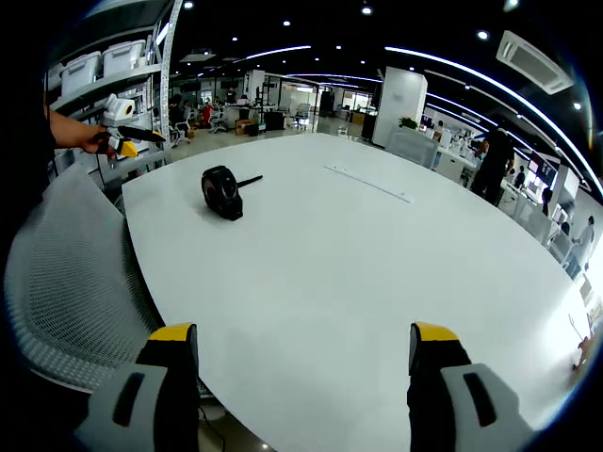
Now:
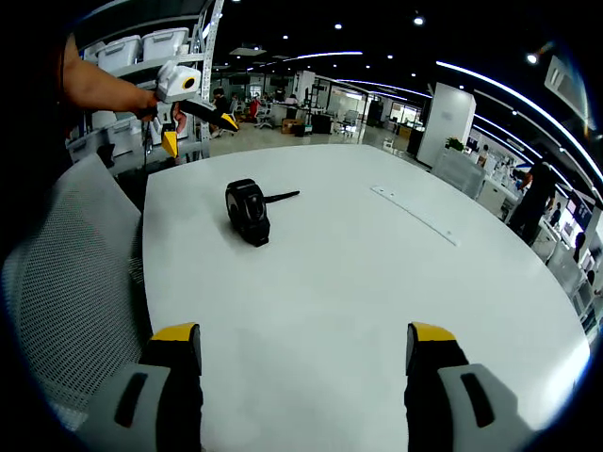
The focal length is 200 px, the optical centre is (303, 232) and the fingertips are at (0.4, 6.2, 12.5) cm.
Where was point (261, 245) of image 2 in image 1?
[237, 218]
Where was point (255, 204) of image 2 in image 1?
[229, 183]
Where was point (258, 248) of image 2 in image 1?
[235, 221]
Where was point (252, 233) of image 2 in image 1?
[229, 208]
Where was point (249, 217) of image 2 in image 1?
[225, 195]
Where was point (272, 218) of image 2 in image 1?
[243, 196]
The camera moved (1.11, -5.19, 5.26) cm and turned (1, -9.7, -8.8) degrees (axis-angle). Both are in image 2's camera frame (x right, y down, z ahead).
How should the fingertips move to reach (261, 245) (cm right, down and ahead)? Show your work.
Same point in image 1: (237, 218)
Lens distortion: small
Corrected for the turn = (237, 218) rotated by (-1, 9.7, 8.8) degrees = (275, 215)
Parallax in y = 215 - 245 = -30 px
Pixels from centre = 215 - 232 = -17 px
Depth = (focal length * move down - pixels from centre * move ahead) / parallax = (200 * (-5.19) - (-17) * 5.26) / (-30) = (-1038 - (-89.42)) / (-30) = -948.58 / (-30) = 31.6 cm
Right of the camera = (x - centre x) * depth / focal length = (261 - 303) * 31.6 / 200 = -6.6 cm
Down from the camera = (y - centre y) * depth / focal length = (245 - 232) * 31.6 / 200 = 2.1 cm
From the fingertips = (right, down, depth) - fingertips = (-6.6, 2.1, 31.6) - (0.4, 6.2, 12.5) = (-7.0, -4.1, 19.1) cm
Between the fingers? no
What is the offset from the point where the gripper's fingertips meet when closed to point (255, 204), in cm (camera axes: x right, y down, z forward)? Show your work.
Same point in image 1: (229, 183)
Lens distortion: too large to triangulate
Estimated depth: about 28.2 cm
Right of the camera: about -6.9 cm
Down from the camera: about -4.1 cm
From the fingertips = (right, down, depth) - fingertips = (-6.9, -4.1, 28.2) - (0.4, 6.2, 12.5) = (-7.3, -10.3, 15.7) cm
Between the fingers? no
